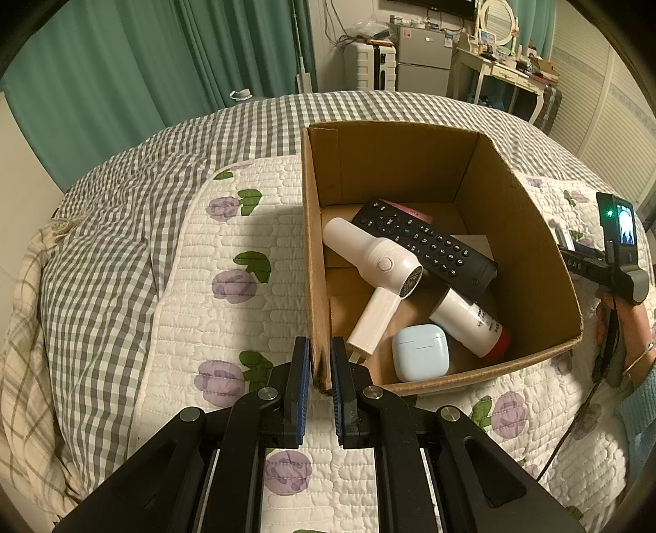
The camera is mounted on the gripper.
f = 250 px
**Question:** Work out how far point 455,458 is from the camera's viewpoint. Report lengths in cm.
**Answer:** The camera is 4.5cm from point 455,458.

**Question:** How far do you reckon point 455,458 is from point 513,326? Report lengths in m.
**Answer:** Best guess: 0.203m.

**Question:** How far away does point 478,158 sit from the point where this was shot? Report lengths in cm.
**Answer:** 20.3cm.

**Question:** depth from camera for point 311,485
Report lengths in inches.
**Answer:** Looks like 6.4in.

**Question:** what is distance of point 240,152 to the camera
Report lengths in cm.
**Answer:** Roughly 35.4cm from the viewpoint.

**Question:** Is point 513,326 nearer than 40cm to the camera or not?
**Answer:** Yes

